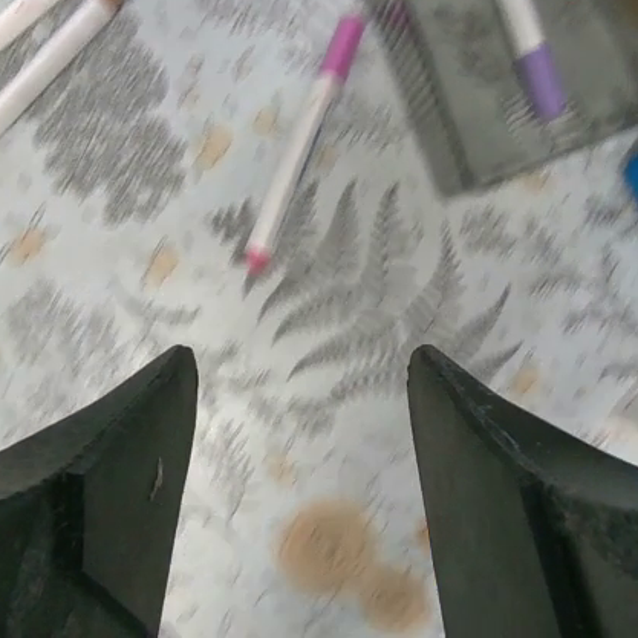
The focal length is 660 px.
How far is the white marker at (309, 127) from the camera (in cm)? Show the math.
Physical size ≈ 12.7 cm
Edge pixels: (248, 272), (356, 17)
Apparent size = √((356 − 248)² + (272 − 17)²) = 277 px
Depth = focal length × physical size ÷ apparent size = 660 × 12.7 ÷ 277 = 30.3 cm
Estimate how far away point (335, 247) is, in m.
0.309
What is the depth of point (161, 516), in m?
0.115
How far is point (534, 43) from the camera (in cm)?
29.4
